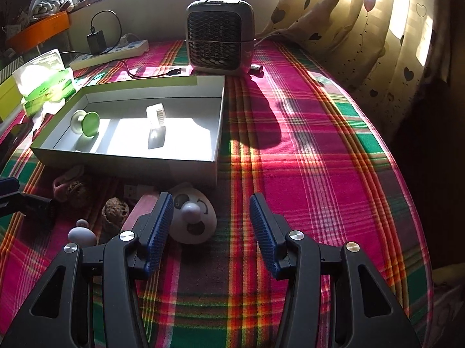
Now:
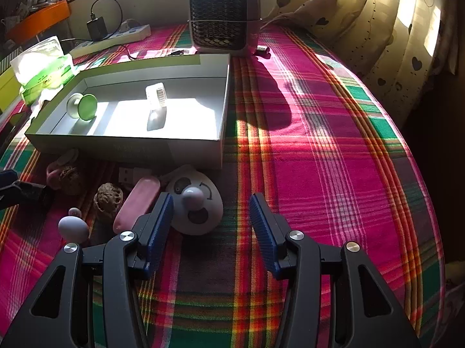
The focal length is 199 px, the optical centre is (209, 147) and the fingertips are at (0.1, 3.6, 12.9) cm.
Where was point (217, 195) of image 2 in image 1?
[212, 210]
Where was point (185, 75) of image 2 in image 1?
[182, 94]
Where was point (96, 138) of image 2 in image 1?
[100, 155]
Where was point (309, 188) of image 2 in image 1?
[296, 202]
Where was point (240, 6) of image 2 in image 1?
[235, 28]
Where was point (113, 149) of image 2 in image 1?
[116, 166]
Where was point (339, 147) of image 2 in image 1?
[325, 163]
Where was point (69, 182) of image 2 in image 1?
[76, 196]
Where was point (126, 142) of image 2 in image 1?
[128, 161]
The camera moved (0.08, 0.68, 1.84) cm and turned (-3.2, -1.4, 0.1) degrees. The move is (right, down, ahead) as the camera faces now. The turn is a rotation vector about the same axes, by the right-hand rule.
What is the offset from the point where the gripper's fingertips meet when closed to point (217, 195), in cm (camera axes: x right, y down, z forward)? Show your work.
In image 1: (212, 210)
Lens distortion: small
Without the rotation = (212, 210) rotated by (3.2, 1.4, -0.1) degrees = (217, 198)
Disparity in y = 198 - 195 = 3 px, too small to triangulate
Estimated depth ≈ 12.8 cm
Right of the camera = (x - centre x) * depth / focal length = (217 - 209) * 12.8 / 199 = 0.5 cm
Down from the camera = (y - centre y) * depth / focal length = (195 - 147) * 12.8 / 199 = 3.1 cm
From the fingertips = (right, down, depth) - fingertips = (0.5, 3.1, 12.8) - (0.1, 3.6, 12.9) = (0.4, -0.5, -0.1) cm
Is that point where the fingertips would close? yes
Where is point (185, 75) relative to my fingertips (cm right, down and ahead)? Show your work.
In image 1: (182, 94)
Lens distortion: small
Without the rotation = (182, 94) rotated by (3.2, 1.4, -0.1) degrees = (186, 82)
Disparity in y = 82 - 75 = 7 px, too small to triangulate
Estimated depth ≈ 25.1 cm
Right of the camera ≈ -3.3 cm
Down from the camera ≈ -9.7 cm
From the fingertips = (right, down, depth) - fingertips = (-3.3, -9.7, 25.1) - (0.1, 3.6, 12.9) = (-3.4, -13.3, 12.2) cm
Is that point where the fingertips would close? no
